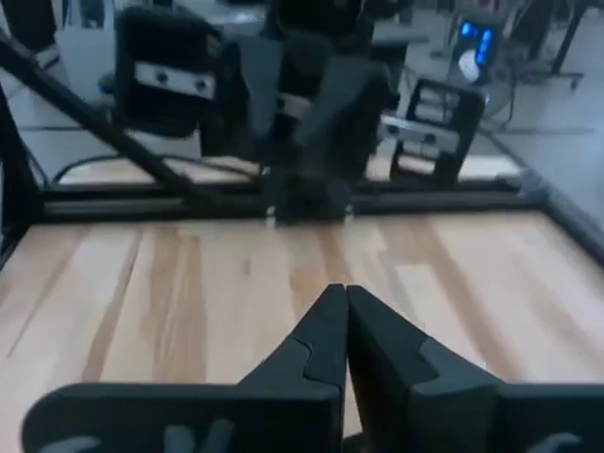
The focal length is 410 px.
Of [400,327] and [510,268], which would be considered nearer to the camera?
[400,327]

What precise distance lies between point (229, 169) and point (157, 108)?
0.43m

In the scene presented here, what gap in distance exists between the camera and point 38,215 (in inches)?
20.05

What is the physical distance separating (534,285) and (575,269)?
0.08 meters

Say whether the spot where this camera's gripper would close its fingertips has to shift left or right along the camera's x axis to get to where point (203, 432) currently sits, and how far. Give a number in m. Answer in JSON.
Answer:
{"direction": "left", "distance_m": 0.021}

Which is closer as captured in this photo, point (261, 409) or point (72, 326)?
point (261, 409)

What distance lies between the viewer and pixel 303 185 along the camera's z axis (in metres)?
0.54

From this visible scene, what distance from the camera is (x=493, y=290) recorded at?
466 mm

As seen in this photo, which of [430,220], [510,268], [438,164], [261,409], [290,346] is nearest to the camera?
[261,409]

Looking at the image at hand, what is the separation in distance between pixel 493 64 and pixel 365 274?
348.8cm

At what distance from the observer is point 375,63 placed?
0.19 metres

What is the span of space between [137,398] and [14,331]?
436 millimetres

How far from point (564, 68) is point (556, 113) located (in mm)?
1154

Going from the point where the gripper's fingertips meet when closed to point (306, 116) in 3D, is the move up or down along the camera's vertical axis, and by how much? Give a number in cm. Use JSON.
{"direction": "up", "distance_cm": 6.6}

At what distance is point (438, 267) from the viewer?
49.3 cm

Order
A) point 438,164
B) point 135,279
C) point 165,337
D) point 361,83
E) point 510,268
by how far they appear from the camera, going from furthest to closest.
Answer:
point 510,268 > point 135,279 > point 165,337 > point 438,164 > point 361,83

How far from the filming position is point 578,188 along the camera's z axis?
7.952 feet

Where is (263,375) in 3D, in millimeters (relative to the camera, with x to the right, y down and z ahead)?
(-6, 22, 61)

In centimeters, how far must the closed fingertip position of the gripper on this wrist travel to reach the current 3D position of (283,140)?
9.6

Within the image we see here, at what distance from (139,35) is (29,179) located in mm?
378

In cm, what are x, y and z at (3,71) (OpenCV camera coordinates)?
(-31.5, -16.4, 43.2)

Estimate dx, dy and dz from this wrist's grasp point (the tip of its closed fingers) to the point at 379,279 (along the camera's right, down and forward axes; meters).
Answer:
(0.077, 0.042, 0.359)

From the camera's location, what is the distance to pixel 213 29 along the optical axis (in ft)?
0.63

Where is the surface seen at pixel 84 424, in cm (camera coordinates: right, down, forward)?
(-2.0, 1.8, 3.7)

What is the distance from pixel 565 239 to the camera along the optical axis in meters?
0.56

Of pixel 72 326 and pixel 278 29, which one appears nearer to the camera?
pixel 278 29

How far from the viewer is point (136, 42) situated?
0.658 feet
